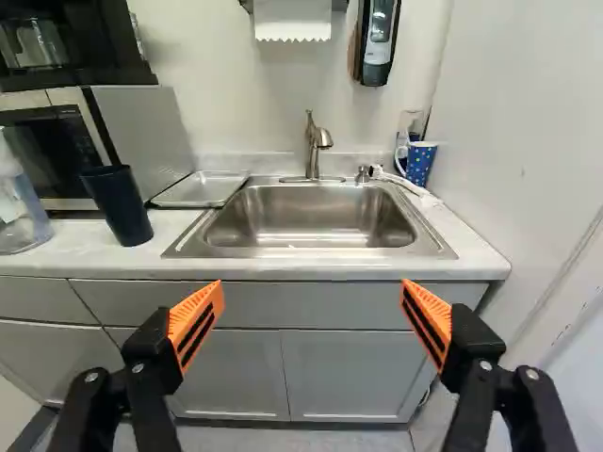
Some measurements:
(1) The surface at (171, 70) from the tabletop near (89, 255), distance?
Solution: about 27.4 in
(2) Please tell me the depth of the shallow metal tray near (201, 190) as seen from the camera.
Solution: about 31.2 in
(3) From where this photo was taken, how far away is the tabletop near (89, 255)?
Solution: about 19.2 in
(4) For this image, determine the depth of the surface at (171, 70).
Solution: about 30.8 in
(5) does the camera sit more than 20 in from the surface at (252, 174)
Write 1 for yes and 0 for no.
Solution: 1
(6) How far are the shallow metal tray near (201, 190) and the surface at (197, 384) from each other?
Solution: about 25.7 in
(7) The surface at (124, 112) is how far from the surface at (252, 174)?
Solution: about 17.8 in
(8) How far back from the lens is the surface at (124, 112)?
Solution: about 22.2 in
